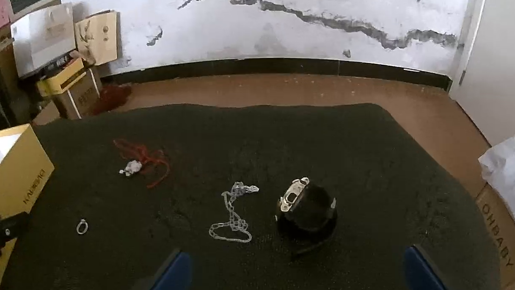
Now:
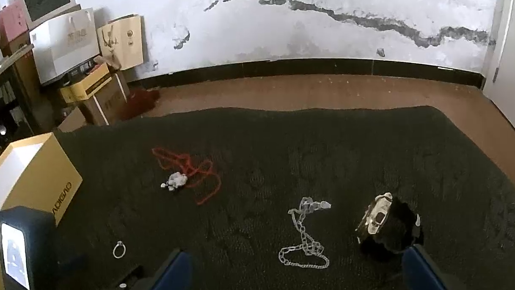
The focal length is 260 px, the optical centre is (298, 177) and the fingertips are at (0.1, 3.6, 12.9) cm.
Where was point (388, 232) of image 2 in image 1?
[300, 212]
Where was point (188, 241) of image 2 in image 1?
[138, 219]
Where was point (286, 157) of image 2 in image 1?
[227, 148]
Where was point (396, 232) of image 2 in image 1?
[309, 212]
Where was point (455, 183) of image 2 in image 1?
[382, 174]
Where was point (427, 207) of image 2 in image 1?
[350, 194]
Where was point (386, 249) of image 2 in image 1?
[298, 227]
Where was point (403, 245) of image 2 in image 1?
[315, 224]
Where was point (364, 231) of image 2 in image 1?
[278, 210]
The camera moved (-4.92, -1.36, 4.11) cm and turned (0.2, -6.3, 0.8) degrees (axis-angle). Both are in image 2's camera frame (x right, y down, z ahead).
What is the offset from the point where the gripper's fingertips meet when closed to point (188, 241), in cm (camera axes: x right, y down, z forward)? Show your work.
Match in image 1: (138, 219)
Lens distortion: too large to triangulate
Depth ~ 26.2 cm
Right of the camera ~ -12.1 cm
Down from the camera ~ 6.9 cm
Offset = (right, down, depth) - fingertips = (-12.1, 6.9, 26.2) - (0.1, 3.6, 12.9) = (-12.2, 3.3, 13.3) cm
Between the fingers? no
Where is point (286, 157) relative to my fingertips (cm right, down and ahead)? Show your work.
Match in image 1: (227, 148)
Lens distortion: too large to triangulate
Depth ~ 34.5 cm
Right of the camera = (x - centre x) * depth / focal length = (286 - 298) * 34.5 / 260 = -1.6 cm
Down from the camera = (y - centre y) * depth / focal length = (157 - 177) * 34.5 / 260 = -2.7 cm
Offset = (right, down, depth) - fingertips = (-1.6, -2.7, 34.5) - (0.1, 3.6, 12.9) = (-1.7, -6.3, 21.6) cm
Between the fingers? no
